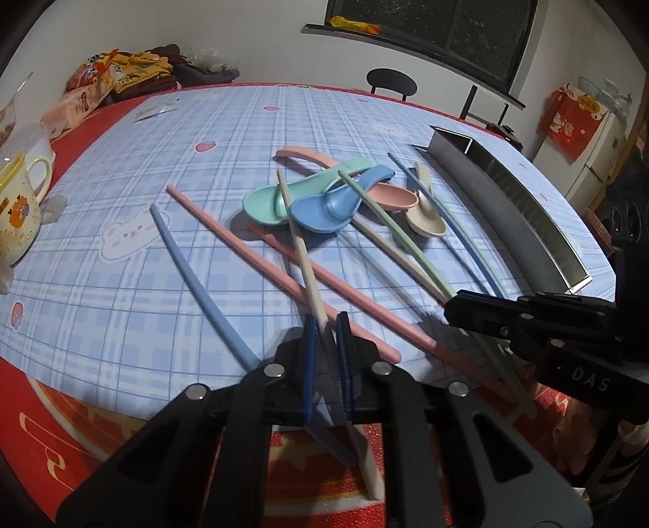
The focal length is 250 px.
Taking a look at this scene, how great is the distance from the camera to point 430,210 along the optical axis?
20.2cm

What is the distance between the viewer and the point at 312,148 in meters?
0.266

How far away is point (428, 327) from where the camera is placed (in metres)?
0.145

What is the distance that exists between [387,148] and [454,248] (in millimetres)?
177

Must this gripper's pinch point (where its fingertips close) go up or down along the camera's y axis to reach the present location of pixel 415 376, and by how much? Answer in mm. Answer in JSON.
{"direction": "down", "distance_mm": 30}

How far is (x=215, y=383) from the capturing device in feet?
0.346

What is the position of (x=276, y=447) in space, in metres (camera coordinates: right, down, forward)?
(-0.022, 0.087, 0.092)

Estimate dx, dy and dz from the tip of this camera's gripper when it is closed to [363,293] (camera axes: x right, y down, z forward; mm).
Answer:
(24, -15, 24)

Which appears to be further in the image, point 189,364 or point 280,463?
point 189,364

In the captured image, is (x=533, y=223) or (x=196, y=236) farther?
(x=533, y=223)

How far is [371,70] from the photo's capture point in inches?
36.05

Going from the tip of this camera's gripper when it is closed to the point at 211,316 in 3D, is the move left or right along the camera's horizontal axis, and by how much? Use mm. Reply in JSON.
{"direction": "left", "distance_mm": 63}

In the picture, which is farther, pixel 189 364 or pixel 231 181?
pixel 231 181

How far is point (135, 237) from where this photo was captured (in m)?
0.150

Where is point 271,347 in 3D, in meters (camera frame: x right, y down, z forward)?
(-0.028, 0.045, 0.123)

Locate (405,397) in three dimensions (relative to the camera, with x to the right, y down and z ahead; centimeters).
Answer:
(2.4, 4.1, 6.4)

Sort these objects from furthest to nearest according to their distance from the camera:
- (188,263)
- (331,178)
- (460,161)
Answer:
(460,161) → (331,178) → (188,263)

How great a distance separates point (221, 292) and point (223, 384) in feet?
0.177

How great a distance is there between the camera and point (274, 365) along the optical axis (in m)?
0.082

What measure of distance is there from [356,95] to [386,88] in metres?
0.697

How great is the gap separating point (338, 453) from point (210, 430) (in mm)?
68

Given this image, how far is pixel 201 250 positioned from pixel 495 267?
244 mm

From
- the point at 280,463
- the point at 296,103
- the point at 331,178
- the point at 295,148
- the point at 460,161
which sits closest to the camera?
the point at 280,463

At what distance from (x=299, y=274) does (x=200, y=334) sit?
7.0 cm

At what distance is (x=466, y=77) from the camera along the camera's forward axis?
102.6cm

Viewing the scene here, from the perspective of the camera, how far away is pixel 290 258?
0.529 feet

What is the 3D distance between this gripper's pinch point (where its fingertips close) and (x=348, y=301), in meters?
0.025
